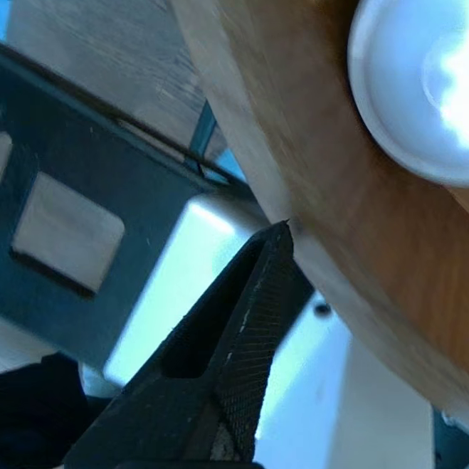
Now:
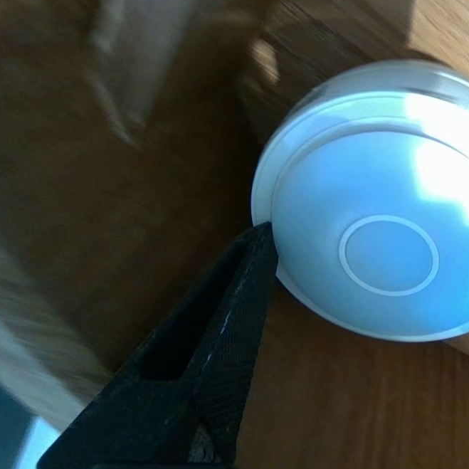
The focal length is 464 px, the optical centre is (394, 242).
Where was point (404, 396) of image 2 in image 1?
out of view
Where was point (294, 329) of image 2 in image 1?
[394, 185]
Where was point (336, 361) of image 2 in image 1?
[421, 222]
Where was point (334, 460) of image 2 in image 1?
[421, 282]
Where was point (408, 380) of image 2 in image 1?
out of view
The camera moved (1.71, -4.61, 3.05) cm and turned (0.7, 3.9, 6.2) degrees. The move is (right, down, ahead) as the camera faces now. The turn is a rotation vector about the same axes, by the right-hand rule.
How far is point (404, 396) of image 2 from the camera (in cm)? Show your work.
In image 1: out of view, so can't triangulate
Depth by eye ≈ 16.9 cm
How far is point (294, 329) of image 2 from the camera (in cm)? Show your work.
In image 1: (394, 185)
Lens distortion: small
Without the rotation = (394, 185) rotated by (-0.7, -3.9, -6.2) degrees = (357, 193)
Disparity in y = 193 - 329 = -136 px
Pixels from centre = 193 - 242 = -49 px
Depth = (focal length × move down - pixels from centre × move ahead) / disparity = (464 × (-4.61) - (-49) × 3.05) / (-136) = (-2139.04 - (-149.45)) / (-136) = -1989.59 / (-136) = 14.6 cm
